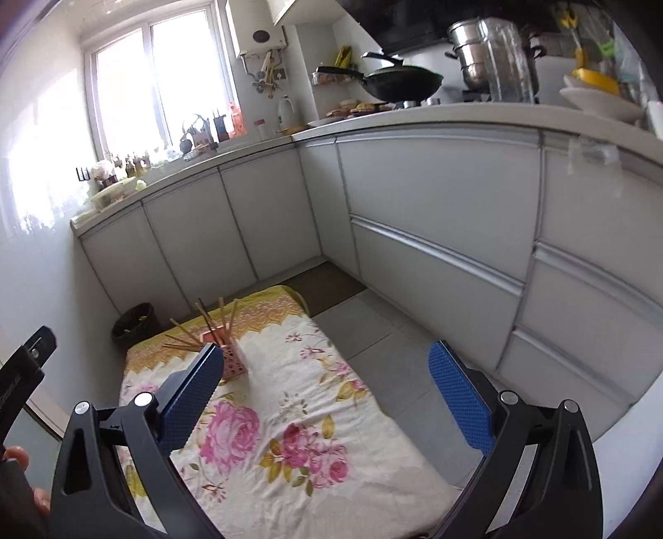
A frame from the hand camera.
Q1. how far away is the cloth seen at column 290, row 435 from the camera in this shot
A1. 15.7 inches.

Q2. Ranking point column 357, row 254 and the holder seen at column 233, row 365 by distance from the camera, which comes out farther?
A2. Point column 357, row 254.

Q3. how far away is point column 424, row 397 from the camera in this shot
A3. 27.8 inches.

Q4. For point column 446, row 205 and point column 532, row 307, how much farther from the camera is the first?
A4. 5.5 inches.

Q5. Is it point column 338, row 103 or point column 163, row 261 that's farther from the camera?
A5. Point column 338, row 103.

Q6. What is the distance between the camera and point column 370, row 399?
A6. 17.1 inches.

